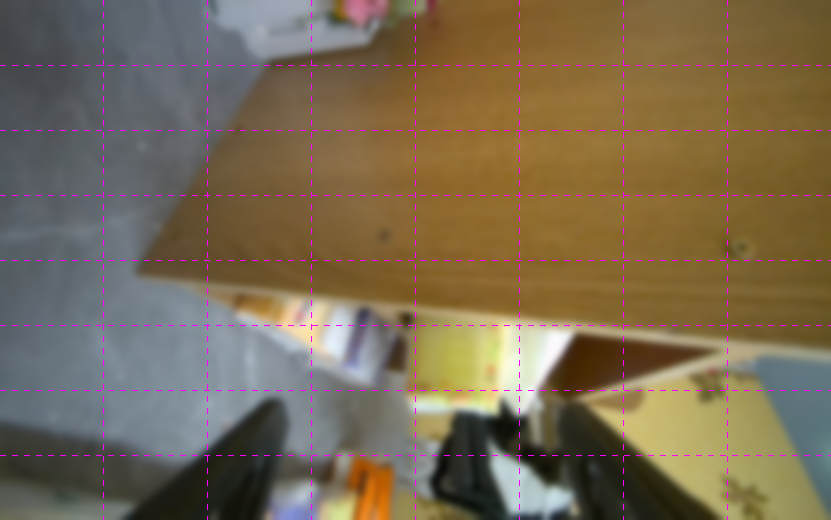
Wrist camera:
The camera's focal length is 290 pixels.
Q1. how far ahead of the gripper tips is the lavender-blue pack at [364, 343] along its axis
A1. About 181 millimeters.

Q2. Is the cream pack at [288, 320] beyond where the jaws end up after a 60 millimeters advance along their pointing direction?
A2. Yes.

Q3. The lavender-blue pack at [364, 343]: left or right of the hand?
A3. Left.

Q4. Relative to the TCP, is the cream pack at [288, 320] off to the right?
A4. No.

